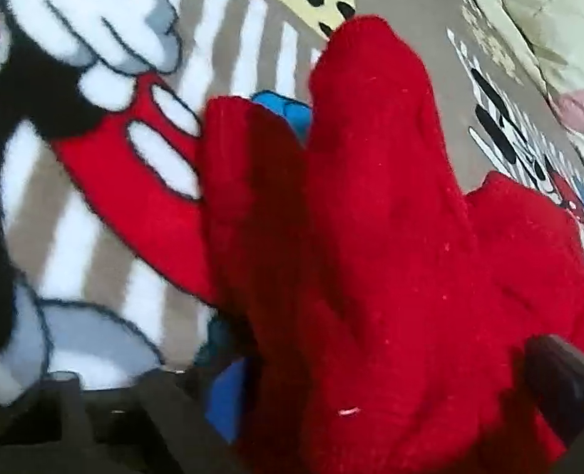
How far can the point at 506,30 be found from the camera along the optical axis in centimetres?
84.7

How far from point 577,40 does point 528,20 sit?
0.103 m

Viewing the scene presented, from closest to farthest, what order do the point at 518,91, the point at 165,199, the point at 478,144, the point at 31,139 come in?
the point at 31,139, the point at 165,199, the point at 478,144, the point at 518,91

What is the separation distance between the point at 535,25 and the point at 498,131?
0.527 meters

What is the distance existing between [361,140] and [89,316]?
82mm

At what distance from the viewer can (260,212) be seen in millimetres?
165

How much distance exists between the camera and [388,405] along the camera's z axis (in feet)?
0.348

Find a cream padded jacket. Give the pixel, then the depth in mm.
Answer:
(576, 13), 829 mm

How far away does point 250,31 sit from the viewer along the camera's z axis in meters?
0.243

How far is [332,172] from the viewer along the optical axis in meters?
0.132

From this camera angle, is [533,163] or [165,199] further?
[533,163]

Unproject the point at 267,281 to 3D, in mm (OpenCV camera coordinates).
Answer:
(-7, 13, 153)

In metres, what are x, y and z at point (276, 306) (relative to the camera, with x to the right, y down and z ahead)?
(-0.005, 0.019, 0.147)

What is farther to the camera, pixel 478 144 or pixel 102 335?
pixel 478 144

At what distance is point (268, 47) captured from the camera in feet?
0.811

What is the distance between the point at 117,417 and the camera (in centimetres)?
8.6

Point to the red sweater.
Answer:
(378, 219)

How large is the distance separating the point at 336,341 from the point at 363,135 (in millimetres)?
54

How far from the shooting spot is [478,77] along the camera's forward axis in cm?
54.4
